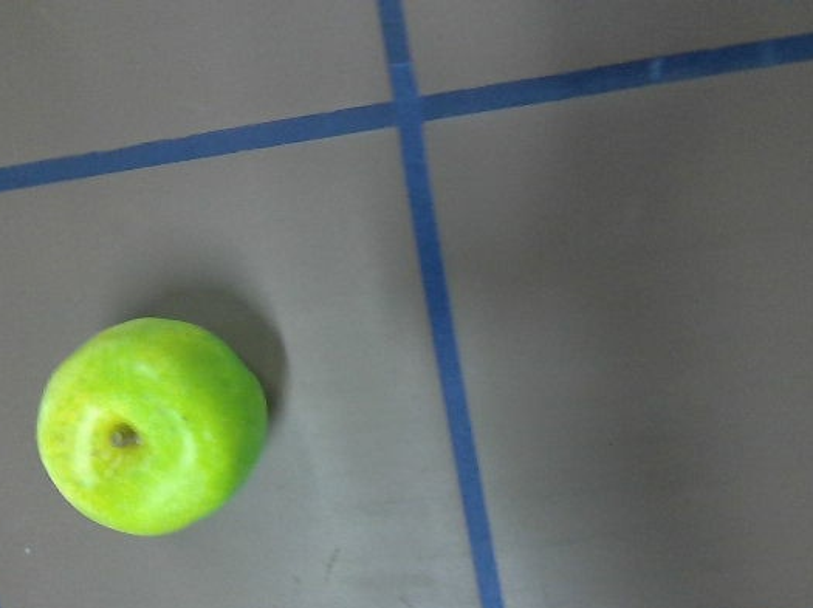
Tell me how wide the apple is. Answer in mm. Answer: Around 80 millimetres.
